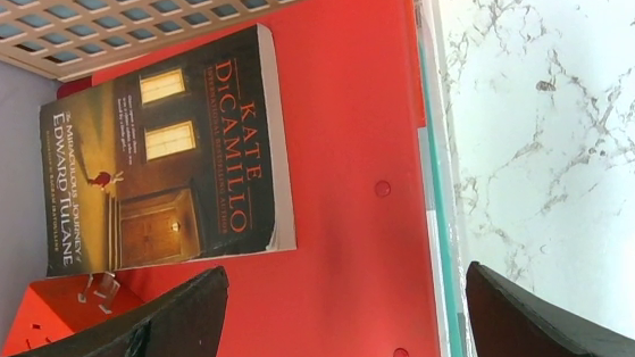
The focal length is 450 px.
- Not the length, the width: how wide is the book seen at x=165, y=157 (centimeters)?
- 13 centimeters.
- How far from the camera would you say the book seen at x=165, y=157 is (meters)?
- 0.28 meters.
